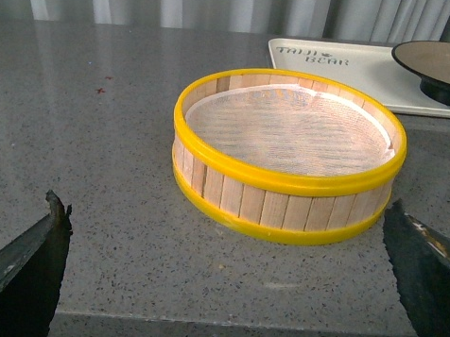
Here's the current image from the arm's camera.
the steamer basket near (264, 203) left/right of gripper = right
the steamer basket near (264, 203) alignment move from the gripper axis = right by 2 inches, then down by 4 inches
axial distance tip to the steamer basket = 6 inches
